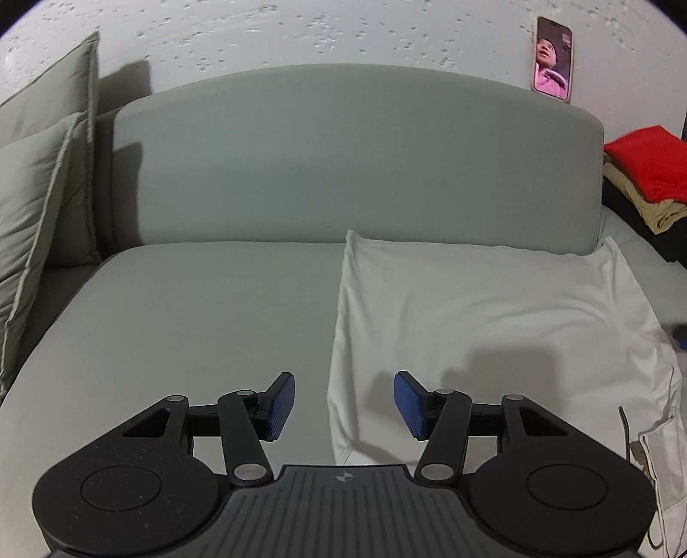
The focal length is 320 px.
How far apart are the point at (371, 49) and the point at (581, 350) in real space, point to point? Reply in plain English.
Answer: Around 0.534 m, point to point.
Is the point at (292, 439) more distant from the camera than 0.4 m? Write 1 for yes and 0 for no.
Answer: 0
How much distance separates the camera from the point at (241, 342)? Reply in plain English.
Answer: It's roughly 0.305 m from the lens.
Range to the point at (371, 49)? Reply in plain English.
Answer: The depth is 0.405 m.
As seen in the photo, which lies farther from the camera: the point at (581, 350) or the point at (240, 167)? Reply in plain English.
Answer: The point at (240, 167) is further.
